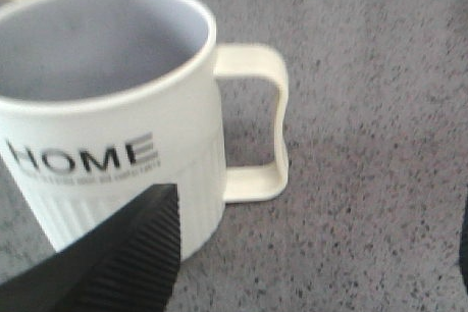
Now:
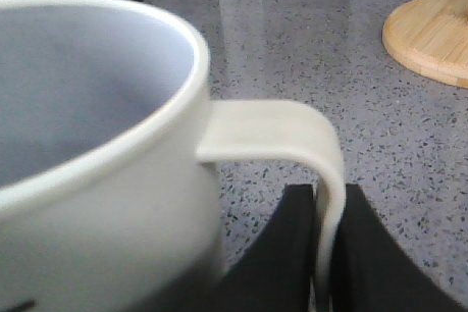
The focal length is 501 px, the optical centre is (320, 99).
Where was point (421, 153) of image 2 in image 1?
out of view
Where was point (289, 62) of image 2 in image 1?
out of view
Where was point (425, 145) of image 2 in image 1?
out of view
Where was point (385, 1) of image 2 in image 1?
out of view
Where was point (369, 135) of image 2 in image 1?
out of view
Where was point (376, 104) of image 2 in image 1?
out of view
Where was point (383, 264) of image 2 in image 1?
on the gripper
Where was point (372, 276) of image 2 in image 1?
on the gripper
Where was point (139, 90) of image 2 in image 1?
out of view
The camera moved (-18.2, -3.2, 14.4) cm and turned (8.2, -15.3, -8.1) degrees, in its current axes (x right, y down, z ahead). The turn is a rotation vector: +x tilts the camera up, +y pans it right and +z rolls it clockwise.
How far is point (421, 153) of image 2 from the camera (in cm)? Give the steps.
Match in image 1: out of view, so can't triangulate
Depth ≈ 23.6 cm
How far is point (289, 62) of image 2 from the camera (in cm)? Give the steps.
Match in image 1: out of view, so can't triangulate
Depth ≈ 31.4 cm
